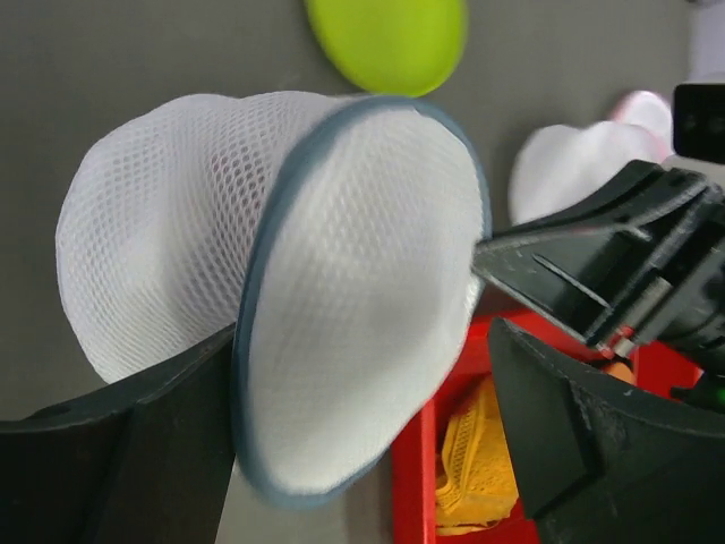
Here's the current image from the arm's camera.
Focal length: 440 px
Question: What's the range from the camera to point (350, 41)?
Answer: approximately 364 millimeters

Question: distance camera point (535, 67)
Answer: approximately 476 millimeters

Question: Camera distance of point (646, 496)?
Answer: approximately 63 millimeters

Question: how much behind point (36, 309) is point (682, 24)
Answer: approximately 318 millimeters

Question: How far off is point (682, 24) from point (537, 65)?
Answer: approximately 301 millimeters

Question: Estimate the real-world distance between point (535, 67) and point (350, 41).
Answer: approximately 228 millimeters

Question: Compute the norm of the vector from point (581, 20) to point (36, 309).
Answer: approximately 601 millimeters

